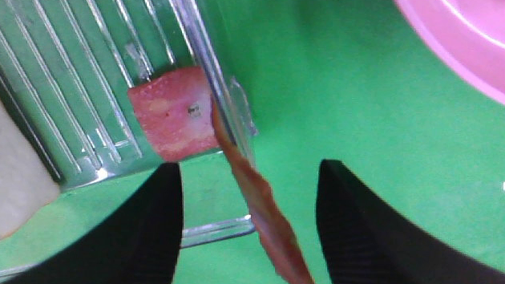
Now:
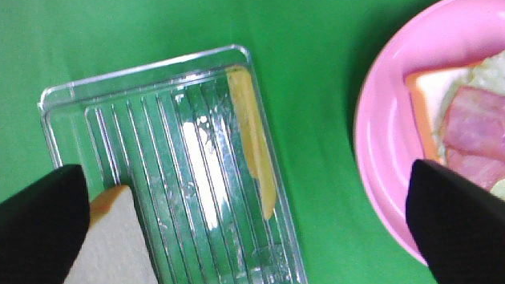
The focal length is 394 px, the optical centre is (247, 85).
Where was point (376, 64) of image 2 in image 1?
out of view
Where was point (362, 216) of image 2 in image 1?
[369, 17]
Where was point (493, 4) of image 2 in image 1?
out of view
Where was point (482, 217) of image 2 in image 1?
on the gripper
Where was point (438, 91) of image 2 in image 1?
out of view
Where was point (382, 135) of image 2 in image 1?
out of view
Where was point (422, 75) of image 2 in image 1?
out of view
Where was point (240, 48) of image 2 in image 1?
out of view
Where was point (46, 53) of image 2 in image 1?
out of view
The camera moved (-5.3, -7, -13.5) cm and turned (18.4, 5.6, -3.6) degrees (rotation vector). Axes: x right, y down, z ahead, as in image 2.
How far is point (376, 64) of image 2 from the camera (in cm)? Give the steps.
In image 1: out of view, so can't triangulate
Depth by eye ~ 26.0 cm
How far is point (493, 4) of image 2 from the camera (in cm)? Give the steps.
In image 1: out of view, so can't triangulate
Depth by eye ~ 28.0 cm
